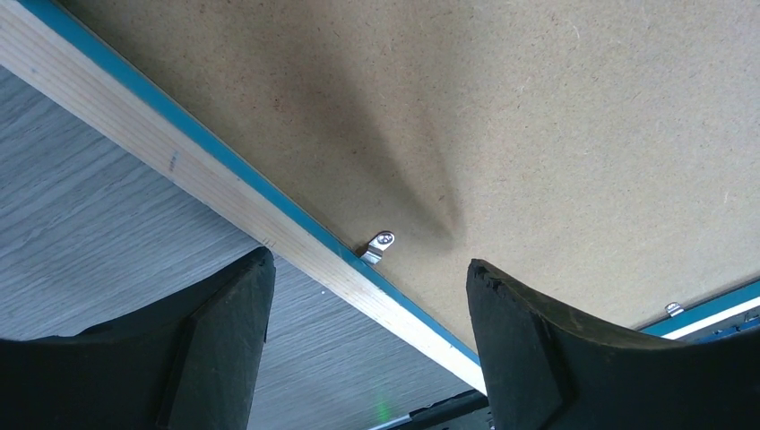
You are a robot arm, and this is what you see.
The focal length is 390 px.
The Euclidean distance from the gripper fingertips to the brown backing board near (529, 132) is 0.07 m.
The distance between the lens and the metal clip near (384, 239) is 0.16 m.
